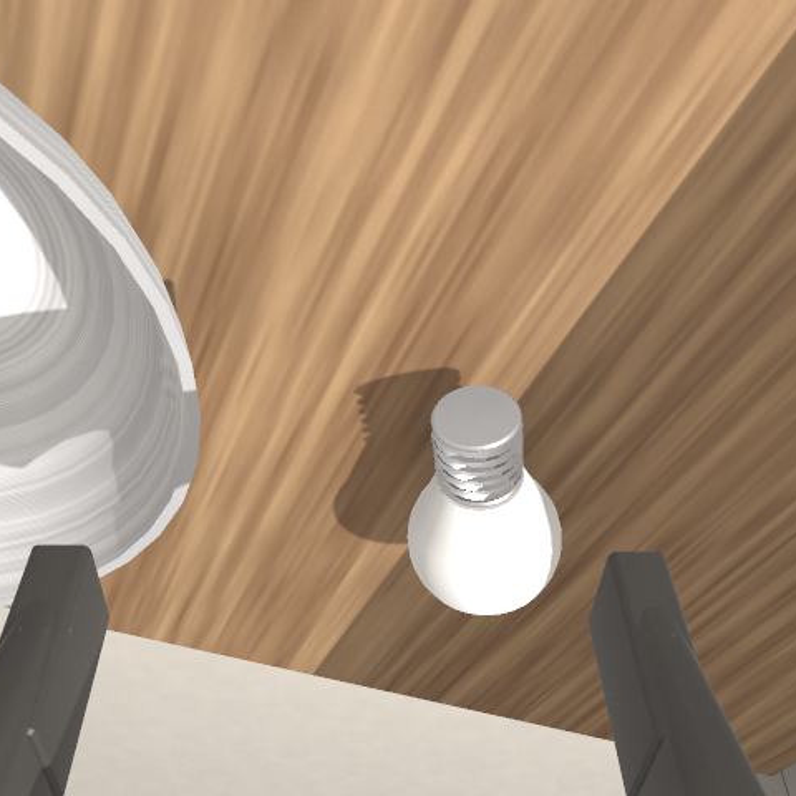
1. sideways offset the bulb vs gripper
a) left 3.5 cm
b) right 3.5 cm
b)
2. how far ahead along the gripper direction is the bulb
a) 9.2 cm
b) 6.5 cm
a)
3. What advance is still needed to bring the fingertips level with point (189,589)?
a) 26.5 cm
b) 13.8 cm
b)
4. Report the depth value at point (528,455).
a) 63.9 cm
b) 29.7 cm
b)
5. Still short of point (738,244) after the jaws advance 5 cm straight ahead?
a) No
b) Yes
b)
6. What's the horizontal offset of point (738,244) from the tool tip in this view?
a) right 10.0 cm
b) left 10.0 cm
a)
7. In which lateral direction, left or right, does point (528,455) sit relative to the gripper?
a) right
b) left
a)
